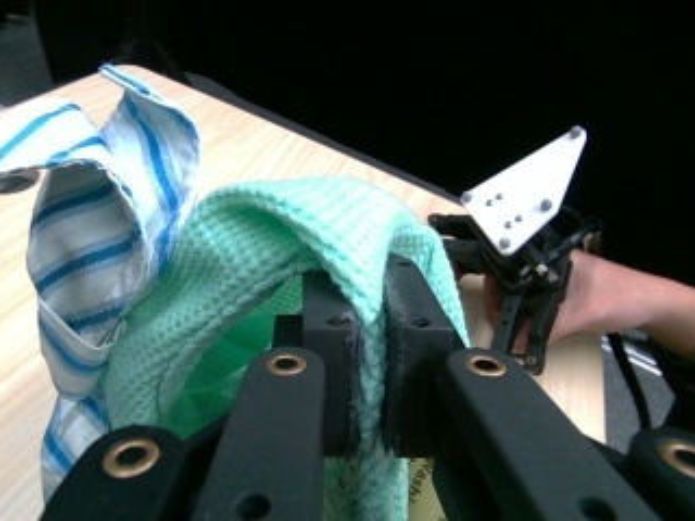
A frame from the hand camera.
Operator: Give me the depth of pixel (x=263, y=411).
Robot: 6 centimeters
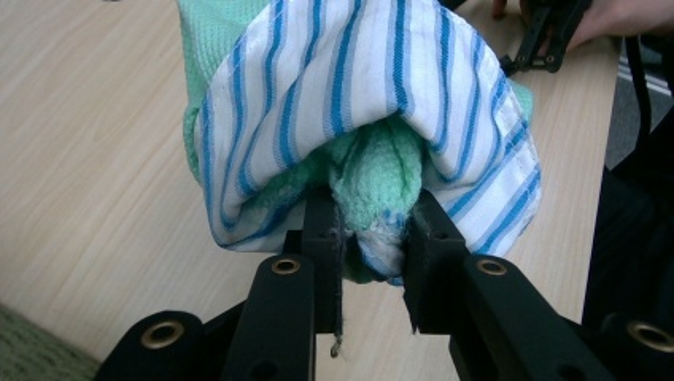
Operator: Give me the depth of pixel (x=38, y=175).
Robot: 28 centimeters
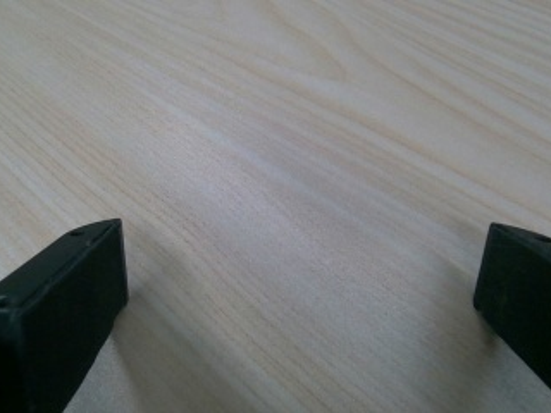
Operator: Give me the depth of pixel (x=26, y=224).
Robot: 11 centimeters
